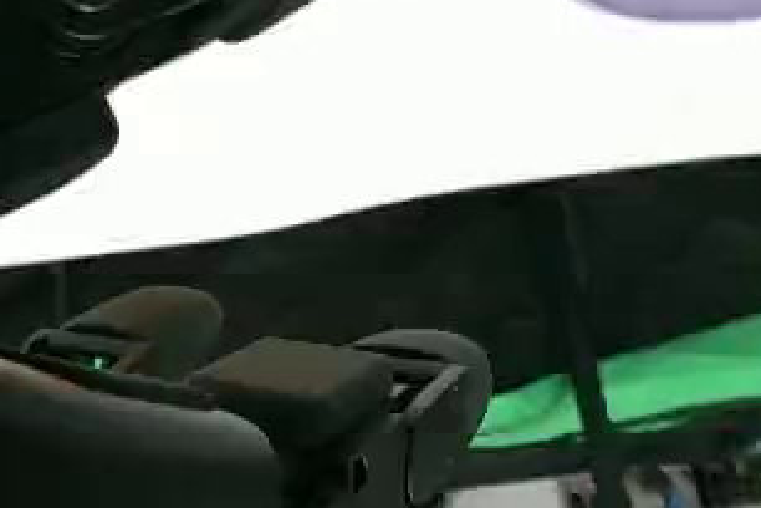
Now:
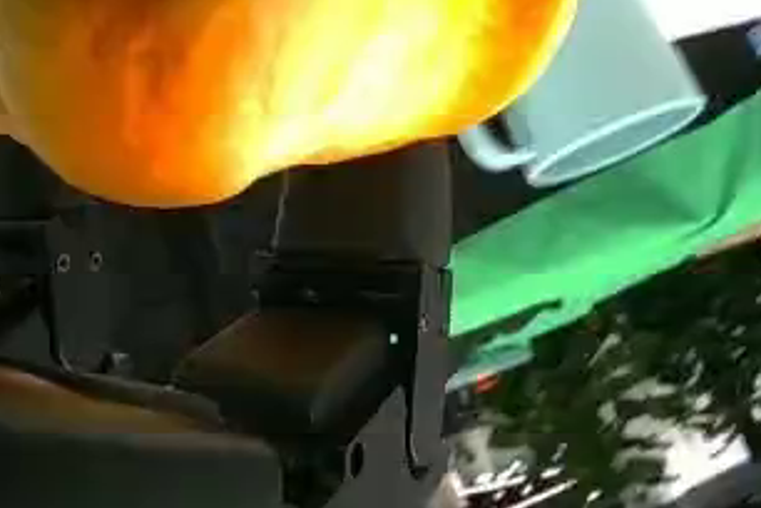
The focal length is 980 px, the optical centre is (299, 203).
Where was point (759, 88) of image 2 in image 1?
out of view
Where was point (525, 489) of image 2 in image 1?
out of view
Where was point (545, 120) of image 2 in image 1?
out of view
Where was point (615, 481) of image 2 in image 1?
out of view
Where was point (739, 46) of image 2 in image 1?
out of view
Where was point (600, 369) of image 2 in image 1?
out of view
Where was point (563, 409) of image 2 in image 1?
out of view
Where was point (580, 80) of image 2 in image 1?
out of view
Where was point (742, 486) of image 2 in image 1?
out of view
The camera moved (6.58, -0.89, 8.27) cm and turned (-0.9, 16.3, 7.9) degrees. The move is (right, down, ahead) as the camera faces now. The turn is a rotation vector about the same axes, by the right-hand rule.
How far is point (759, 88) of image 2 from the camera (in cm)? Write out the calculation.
In image 1: out of view, so can't triangulate
Estimated depth ≈ 101.0 cm
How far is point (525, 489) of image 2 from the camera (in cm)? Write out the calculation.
In image 1: out of view, so can't triangulate
Estimated depth ≈ 476.4 cm
